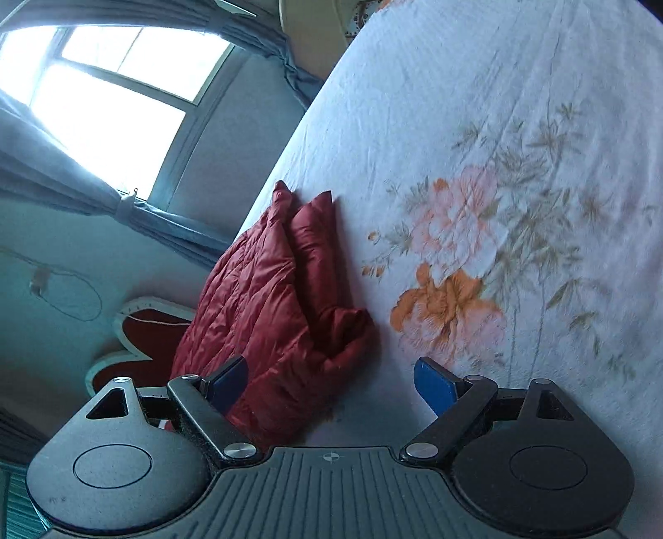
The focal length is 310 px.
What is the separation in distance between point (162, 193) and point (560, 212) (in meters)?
1.47

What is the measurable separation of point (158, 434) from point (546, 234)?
167 millimetres

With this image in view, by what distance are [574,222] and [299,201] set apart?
0.31 metres

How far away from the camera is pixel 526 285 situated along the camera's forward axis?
0.409 feet

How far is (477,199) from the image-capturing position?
6.48 inches

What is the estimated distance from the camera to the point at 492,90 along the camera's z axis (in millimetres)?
168

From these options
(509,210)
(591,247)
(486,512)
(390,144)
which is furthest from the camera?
(390,144)

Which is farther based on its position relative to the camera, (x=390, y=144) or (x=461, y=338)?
(x=390, y=144)

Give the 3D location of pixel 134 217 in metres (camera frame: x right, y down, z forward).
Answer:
(-0.814, -0.288, 1.086)

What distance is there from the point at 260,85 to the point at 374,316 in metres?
1.32

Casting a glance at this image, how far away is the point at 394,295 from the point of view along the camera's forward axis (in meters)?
0.20

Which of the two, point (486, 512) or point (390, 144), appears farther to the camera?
point (390, 144)

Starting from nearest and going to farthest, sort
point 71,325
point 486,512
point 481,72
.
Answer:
point 486,512
point 481,72
point 71,325

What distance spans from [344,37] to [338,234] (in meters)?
1.27

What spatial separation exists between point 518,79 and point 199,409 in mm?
252

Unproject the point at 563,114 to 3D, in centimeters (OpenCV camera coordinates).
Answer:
(13.3, -9.9, 11.9)

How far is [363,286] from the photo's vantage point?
0.23m

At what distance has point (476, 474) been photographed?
0.05 m

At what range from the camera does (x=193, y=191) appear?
4.143 feet

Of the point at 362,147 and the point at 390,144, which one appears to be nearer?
the point at 390,144

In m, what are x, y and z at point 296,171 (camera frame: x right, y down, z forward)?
(-0.047, -0.164, 0.418)

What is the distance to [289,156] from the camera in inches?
18.64

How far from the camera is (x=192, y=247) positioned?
1.24m
